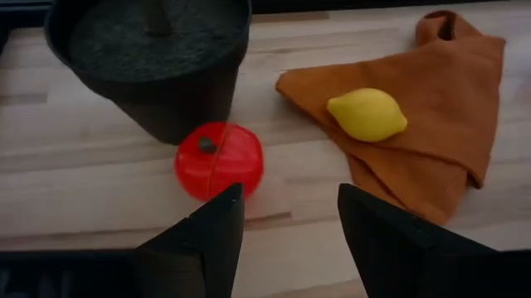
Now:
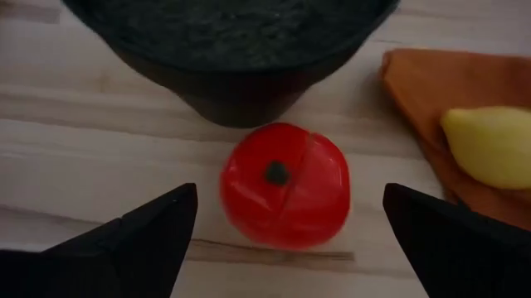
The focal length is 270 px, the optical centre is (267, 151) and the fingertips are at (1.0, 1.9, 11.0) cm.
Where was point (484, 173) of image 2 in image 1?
[360, 133]
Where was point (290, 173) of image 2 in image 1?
[218, 146]
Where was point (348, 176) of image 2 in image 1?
[259, 145]
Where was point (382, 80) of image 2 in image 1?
[277, 89]
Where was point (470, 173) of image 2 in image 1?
[354, 137]
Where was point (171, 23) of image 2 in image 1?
[126, 70]
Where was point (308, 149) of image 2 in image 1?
[228, 132]
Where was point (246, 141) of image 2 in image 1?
[190, 138]
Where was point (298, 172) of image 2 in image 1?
[223, 145]
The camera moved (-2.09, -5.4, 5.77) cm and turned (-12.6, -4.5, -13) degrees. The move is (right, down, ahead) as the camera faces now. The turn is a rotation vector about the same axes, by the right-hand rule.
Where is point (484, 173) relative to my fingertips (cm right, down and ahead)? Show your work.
Same point in image 1: (360, 133)
Lens distortion: small
With the camera's turn undone = (360, 133) rotated by (12.6, 4.5, 13) degrees = (396, 96)
Shift in x = 396 − 484 = -88 px
Pixels from centre = 396 − 267 = 129 px
Depth = (focal length × move right − pixels from centre × move ahead) ÷ shift = (270 × (-2.09) − 129 × 5.77) ÷ (-88) = (-564.3 − 744.33) ÷ (-88) = -1308.63 ÷ (-88) = 14.9 cm
Right of the camera ≈ 12.2 cm
Down from the camera ≈ 1.2 cm
From the fingertips = (right, down, depth) − fingertips = (12.2, 1.2, 14.9) − (1.0, 1.9, 11.0) = (11.2, -0.7, 3.9) cm
Between the fingers? no
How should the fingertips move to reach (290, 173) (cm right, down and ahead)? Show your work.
Same point in image 1: (218, 146)
Lens distortion: small
With the camera's turn undone = (218, 146) rotated by (12.6, 4.5, 13) degrees = (248, 77)
Shift in y = 77 − 173 = -96 px
Pixels from centre = 77 − 151 = -74 px
Depth = (focal length × move down − pixels from centre × move ahead) ÷ shift = (270 × (-5.4) − (-74) × 5.77) ÷ (-96) = (-1458 − (-426.98)) ÷ (-96) = -1031.02 ÷ (-96) = 10.7 cm
Right of the camera = (x − centre x) × depth ÷ focal length = (290 − 267) × 10.7 ÷ 270 = 0.9 cm
Down from the camera = (y − centre y) × depth ÷ focal length = (173 − 151) × 10.7 ÷ 270 = 0.9 cm
From the fingertips = (right, down, depth) − fingertips = (0.9, 0.9, 10.7) − (1.0, 1.9, 11.0) = (-0.1, -1.0, -0.3) cm
Between the fingers? maybe
